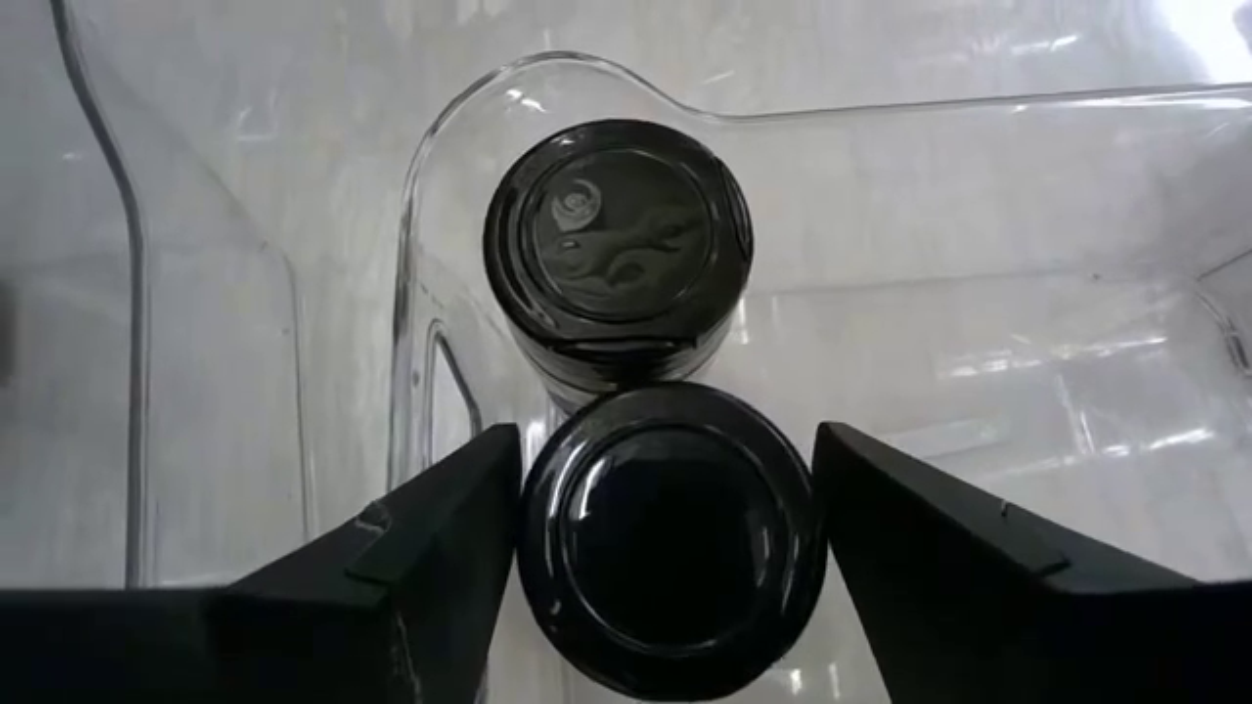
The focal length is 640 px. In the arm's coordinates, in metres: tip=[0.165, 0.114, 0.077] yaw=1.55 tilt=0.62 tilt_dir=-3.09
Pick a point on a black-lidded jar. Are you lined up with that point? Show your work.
Black-lidded jar: pixel (666, 513)
Going straight down, the gripper lands at: (683, 461)
Offset right in the image ~ -0.004 m
Offset up in the image ~ -0.009 m
Image right, in the arm's axes = (cos(yaw), sin(yaw)) = (cos(1.55), sin(1.55)) = (0.021, 1.000)
Image up, in the arm's axes = (-sin(yaw), cos(yaw)) = (-1.000, 0.021)
Move = offset right * image right + offset up * image up = -0.004 * (0.021, 1.000) + (-0.009) * (-1.000, 0.021) = (0.009, -0.004) m
New position = tip + move = (0.165, 0.114) + (0.009, -0.004) = (0.174, 0.110) m
Distance to move = sqrt(0.009**2 + (-0.004)**2) = 0.010 m
Lined up (within 0.02 m)? 0.010 < 0.02, so yes
